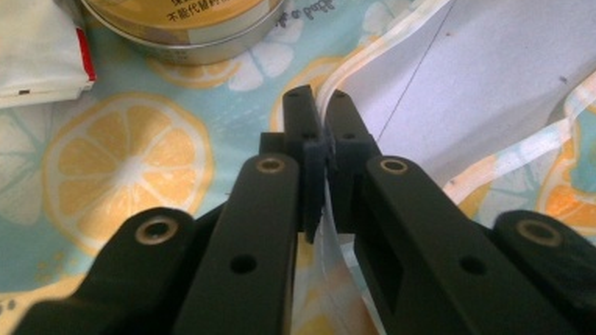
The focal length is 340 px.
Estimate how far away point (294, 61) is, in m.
0.11
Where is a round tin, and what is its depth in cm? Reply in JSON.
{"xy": [194, 19], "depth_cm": 9.3}
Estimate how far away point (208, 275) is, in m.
0.04
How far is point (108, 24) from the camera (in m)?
0.10
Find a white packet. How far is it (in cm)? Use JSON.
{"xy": [42, 74], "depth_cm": 10.1}
